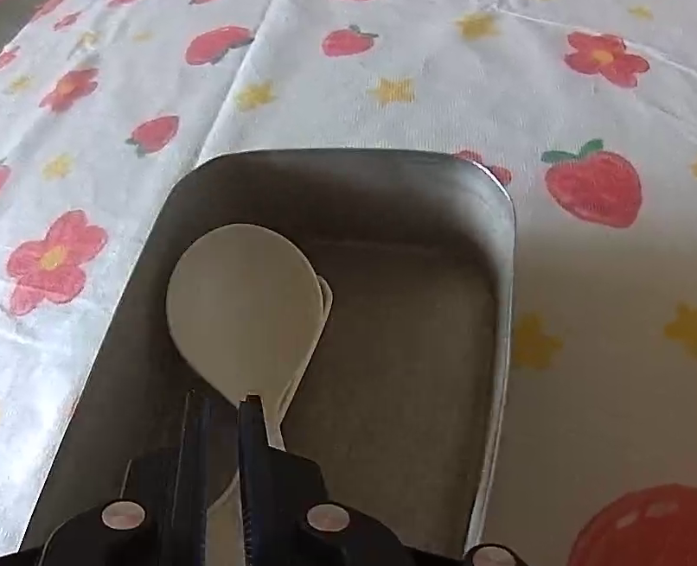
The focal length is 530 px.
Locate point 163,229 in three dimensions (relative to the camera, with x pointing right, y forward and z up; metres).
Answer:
(-0.066, 0.182, 0.019)

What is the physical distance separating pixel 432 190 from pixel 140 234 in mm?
151

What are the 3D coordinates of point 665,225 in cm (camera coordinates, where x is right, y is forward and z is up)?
(14.5, 20.8, 2.5)

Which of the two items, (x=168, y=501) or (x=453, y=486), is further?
(x=453, y=486)

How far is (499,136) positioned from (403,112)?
5.3 cm

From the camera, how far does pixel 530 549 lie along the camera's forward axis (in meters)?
0.15

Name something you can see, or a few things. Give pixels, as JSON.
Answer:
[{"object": "metal tray", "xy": [495, 252]}, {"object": "large cream spoon", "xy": [236, 300]}]

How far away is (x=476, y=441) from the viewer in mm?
173

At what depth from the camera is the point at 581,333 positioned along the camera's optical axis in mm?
190

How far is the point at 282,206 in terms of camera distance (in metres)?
0.21

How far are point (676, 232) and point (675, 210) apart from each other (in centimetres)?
1.3

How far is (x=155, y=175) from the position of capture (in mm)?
277

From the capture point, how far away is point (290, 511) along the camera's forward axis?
0.08 meters

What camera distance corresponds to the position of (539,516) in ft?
0.52

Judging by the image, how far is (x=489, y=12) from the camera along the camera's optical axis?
12.27 inches

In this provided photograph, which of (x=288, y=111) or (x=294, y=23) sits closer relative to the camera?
(x=288, y=111)

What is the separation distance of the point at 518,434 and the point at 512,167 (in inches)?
4.84

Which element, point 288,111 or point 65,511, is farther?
point 288,111
